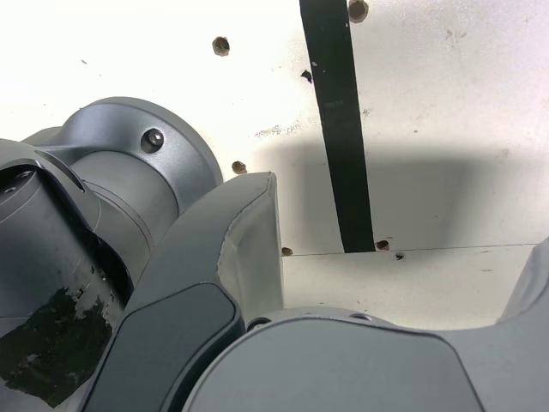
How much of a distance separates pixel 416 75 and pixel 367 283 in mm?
143

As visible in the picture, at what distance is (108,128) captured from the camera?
0.590 feet

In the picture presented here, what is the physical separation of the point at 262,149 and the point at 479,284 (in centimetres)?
16.8

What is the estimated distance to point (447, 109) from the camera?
0.522 ft

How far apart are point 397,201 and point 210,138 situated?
11.4cm

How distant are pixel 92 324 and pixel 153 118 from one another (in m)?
0.10

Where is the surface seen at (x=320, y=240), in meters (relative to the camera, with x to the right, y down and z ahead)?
(0.032, 0.023, 0.222)

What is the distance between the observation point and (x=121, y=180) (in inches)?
6.58

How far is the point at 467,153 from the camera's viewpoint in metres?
0.17

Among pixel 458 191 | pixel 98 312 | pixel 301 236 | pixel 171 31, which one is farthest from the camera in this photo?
pixel 301 236

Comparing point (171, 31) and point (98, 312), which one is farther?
point (171, 31)

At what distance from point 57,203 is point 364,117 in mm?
140

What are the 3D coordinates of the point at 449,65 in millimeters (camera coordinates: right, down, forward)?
(79, -63, 148)

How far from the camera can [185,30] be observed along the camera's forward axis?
0.523 ft

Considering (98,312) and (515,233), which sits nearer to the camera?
(98,312)

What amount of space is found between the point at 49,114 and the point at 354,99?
18.0 cm

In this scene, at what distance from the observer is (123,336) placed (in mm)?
67

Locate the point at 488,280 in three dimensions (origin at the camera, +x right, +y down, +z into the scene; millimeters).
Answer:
(141, 48, 216)

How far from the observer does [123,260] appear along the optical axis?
14.5 cm

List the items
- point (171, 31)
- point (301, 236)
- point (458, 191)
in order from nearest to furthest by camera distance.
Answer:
1. point (171, 31)
2. point (458, 191)
3. point (301, 236)

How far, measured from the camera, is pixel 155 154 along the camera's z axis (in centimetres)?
18.4

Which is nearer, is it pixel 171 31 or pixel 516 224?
pixel 171 31

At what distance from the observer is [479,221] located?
0.630 feet
